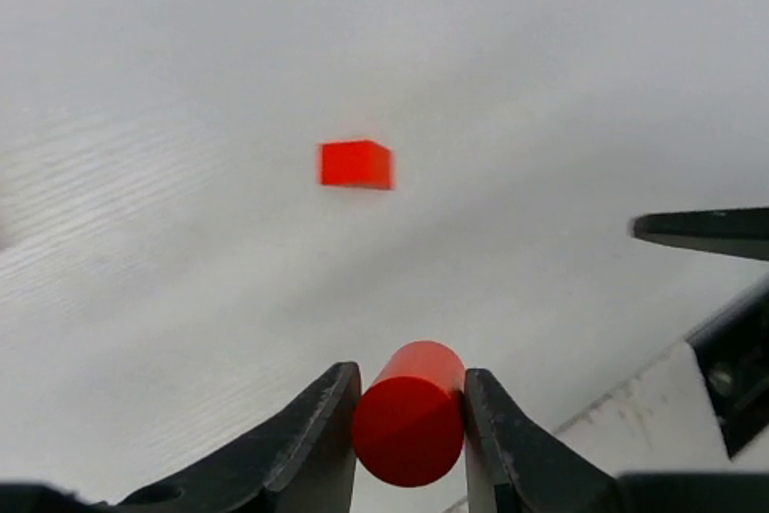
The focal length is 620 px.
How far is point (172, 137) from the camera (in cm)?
33.8
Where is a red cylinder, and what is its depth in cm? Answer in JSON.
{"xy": [407, 418], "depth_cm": 13.4}
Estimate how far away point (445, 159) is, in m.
0.413
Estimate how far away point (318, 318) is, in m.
0.379
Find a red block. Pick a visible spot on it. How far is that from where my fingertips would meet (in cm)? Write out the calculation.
Where the fingertips would meet: pixel (412, 379), depth: about 14.9 cm
Red block: pixel (351, 164), depth: about 36.8 cm
Forward = object depth - fingertip depth = 36.8 - 14.9 = 21.9 cm
Right of the fingertips: about -4.4 cm
Down from the fingertips: about -10.2 cm
Straight-line distance = sqrt(forward^2 + right^2 + down^2) = sqrt(21.9^2 + (-4.4)^2 + (-10.2)^2) = 24.6 cm
